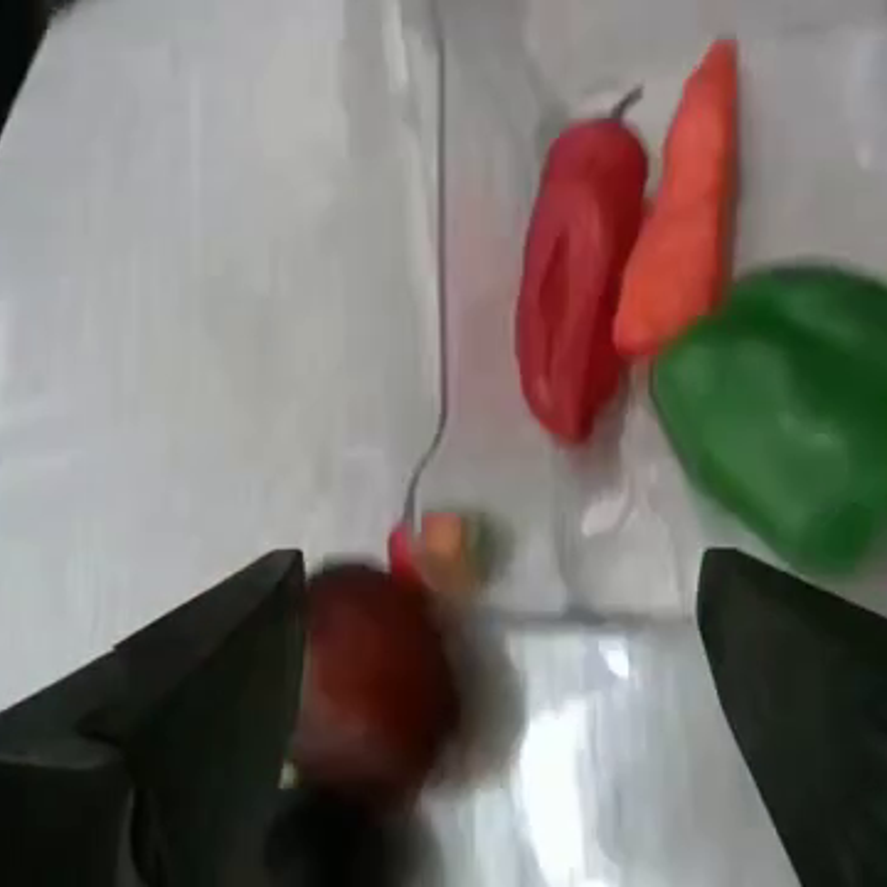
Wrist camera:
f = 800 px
[request] You're trying to reach the green pepper. Move left or right? Tell me briefly.
[reply] The green pepper? right.
[request] Is the carrot left or right of the robot hand? Answer in a sentence.
[reply] It's right for the carrot.
[request] How far does the red chili sit to either side of the jaws (centimeters)? Tell me briefly.
[reply] Looks like 3.6 centimetres to the right.
[request] For the red chili, give the up-or-down offset from the gripper's boresight in the wrist image. I need it in centimeters. Answer in a sentence.
[reply] You need 2.1 centimetres up.
